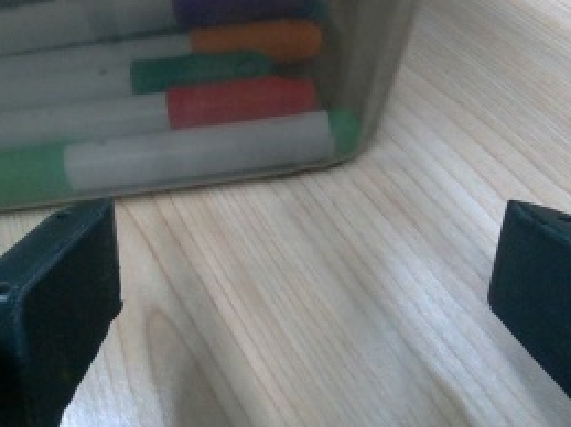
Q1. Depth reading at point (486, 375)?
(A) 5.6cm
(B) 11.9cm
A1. B

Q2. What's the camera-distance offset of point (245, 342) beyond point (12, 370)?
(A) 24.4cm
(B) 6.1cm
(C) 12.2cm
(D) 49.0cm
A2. B

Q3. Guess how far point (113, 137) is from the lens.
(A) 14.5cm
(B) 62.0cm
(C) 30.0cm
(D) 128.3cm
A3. A

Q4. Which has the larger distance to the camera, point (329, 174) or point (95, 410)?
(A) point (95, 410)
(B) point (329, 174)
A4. B

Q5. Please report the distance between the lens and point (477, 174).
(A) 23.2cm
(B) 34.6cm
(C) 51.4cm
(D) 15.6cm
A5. D

